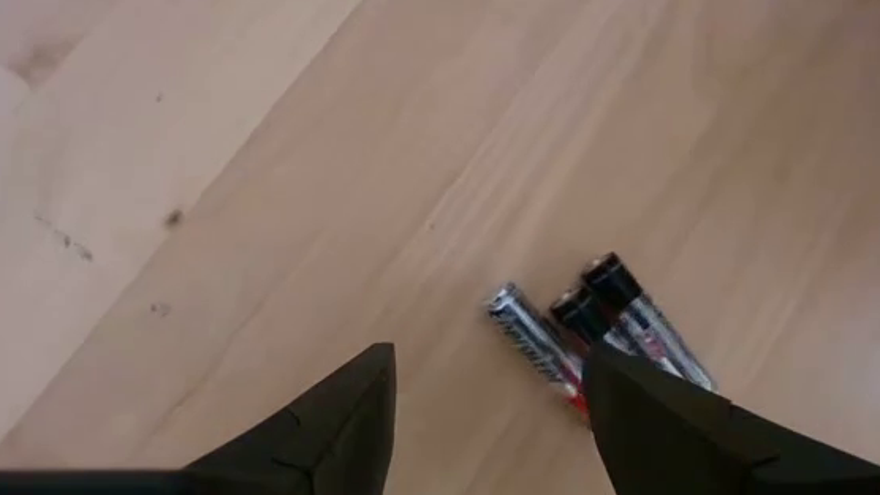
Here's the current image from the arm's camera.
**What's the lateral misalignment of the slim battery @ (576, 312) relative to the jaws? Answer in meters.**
right by 0.022

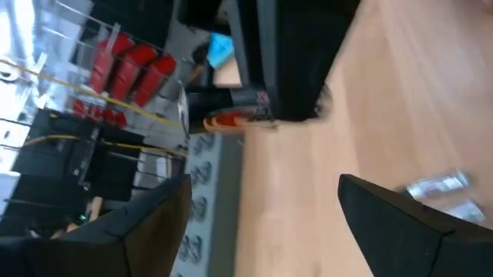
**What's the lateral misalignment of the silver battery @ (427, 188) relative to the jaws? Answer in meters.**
right by 0.104

